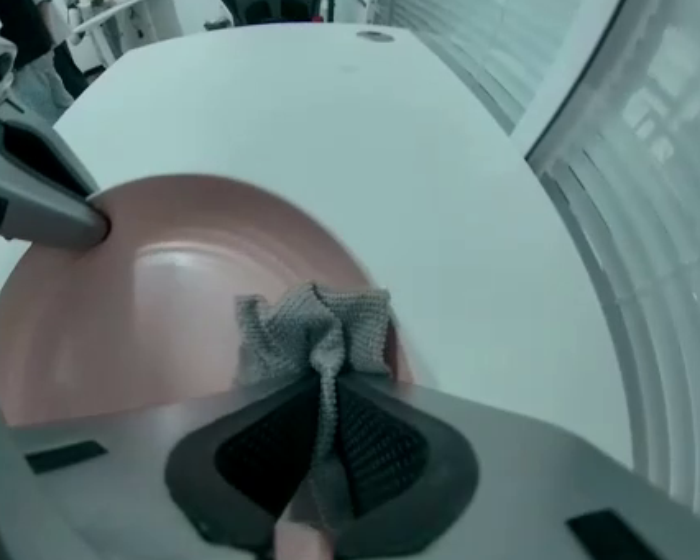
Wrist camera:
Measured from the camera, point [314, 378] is 10.7 centimeters away.
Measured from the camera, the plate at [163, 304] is 12.1 centimeters away.
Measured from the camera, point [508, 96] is 22.0 centimeters away.
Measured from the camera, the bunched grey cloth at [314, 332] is 11.5 centimeters away.
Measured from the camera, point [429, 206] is 16.4 centimeters away.
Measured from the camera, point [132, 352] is 10.8 centimeters away.
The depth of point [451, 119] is 21.3 centimeters.
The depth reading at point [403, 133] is 19.4 centimeters.
